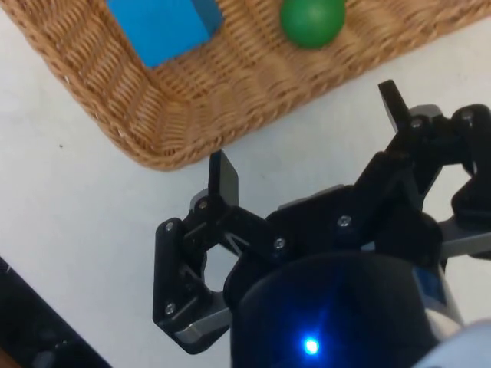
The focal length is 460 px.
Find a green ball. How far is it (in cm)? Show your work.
Location: (312, 23)
Opposite edges: (281, 24), (343, 24)
Apparent size = 343 - 281 = 62 px
True size: about 4.1 cm
Distance from the camera = focal length * true size / apparent size = 460 * 4.1 / 62 = 30.4 cm
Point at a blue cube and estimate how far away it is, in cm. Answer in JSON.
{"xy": [163, 28], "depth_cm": 29.0}
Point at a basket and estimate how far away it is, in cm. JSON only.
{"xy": [171, 114], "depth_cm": 37.6}
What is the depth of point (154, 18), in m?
0.288
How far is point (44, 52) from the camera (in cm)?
31.7
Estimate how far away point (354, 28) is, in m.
0.317
